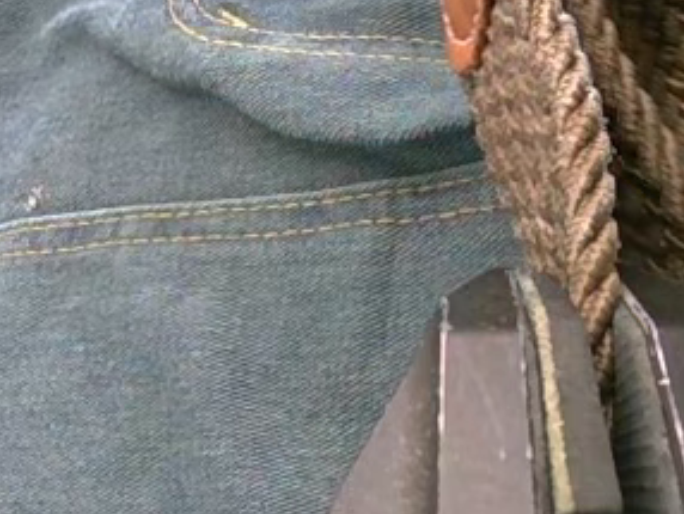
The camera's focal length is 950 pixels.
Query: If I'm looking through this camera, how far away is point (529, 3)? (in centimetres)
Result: 9.2
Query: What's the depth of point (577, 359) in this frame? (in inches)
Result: 2.8
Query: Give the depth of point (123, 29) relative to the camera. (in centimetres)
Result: 23.8
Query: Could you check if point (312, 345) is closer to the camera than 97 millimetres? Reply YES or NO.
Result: NO
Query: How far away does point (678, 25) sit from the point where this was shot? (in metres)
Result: 0.108
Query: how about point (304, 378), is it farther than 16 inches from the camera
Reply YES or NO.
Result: NO
